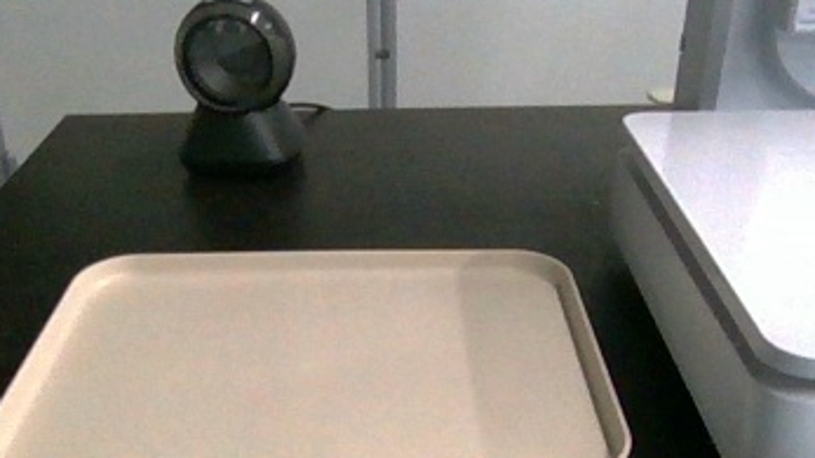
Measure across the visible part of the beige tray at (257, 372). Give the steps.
Real span ~ 30.4 cm
Endpoints: (17, 374), (604, 371)
Span in the image = sqrt((604 - 17)**2 + (374 - 371)**2) = 587 px
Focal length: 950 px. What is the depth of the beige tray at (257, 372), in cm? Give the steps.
Depth = focal length * real span / span in the image = 950 * 30.4 / 587 = 49.2 cm
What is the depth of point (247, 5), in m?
0.708
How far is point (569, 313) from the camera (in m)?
0.538
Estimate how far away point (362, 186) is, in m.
0.719
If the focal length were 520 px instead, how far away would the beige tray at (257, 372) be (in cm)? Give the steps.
Depth = focal length * real span / span in the image = 520 * 30.4 / 587 = 26.9 cm
